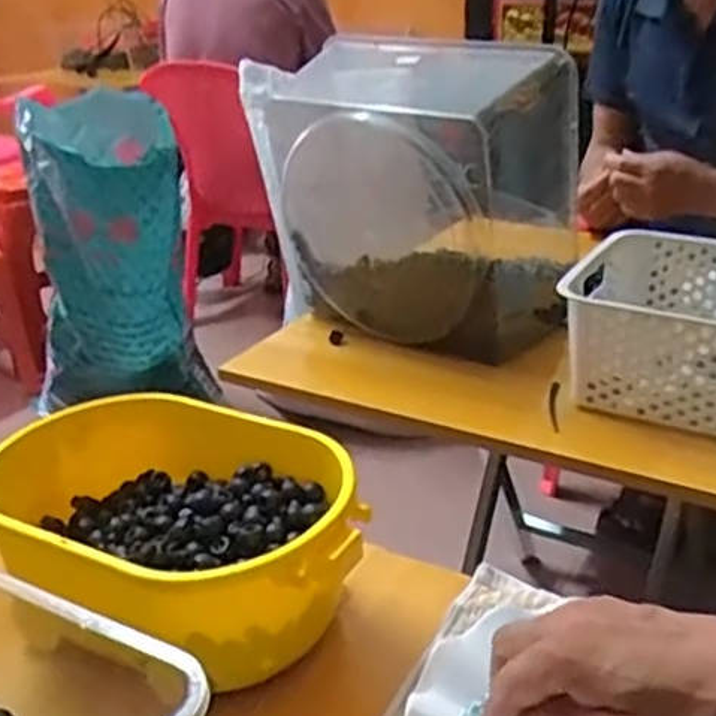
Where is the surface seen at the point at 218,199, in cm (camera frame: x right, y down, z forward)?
(-34.0, -38.7, 222.6)

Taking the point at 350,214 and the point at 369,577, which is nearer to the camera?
the point at 369,577

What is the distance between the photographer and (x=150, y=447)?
649mm

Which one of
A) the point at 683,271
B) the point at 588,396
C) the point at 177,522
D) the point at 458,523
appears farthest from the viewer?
the point at 458,523

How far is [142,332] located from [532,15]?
0.96 m

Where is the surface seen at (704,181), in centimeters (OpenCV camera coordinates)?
(46.0, -23.4, 119.7)

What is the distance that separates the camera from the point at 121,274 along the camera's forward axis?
1.56 metres

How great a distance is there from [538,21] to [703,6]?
0.53m

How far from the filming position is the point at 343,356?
959 mm

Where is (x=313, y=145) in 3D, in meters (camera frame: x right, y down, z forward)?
(-0.063, -0.299, 1.281)

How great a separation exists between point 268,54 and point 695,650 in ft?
5.84

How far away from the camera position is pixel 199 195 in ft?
7.18

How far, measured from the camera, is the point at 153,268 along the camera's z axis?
1557mm

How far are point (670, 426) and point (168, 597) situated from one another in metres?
0.49

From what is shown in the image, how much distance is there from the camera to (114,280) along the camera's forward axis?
1.57 metres

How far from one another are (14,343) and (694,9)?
158.3 cm

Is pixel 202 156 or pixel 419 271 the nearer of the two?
pixel 419 271

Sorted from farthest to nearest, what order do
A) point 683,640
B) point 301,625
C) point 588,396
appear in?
point 588,396, point 301,625, point 683,640

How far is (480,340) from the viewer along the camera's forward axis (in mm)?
911

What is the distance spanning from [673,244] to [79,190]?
976mm

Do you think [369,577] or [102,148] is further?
[102,148]

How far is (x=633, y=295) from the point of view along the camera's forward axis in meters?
0.95

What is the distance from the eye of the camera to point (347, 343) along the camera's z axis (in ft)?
3.20
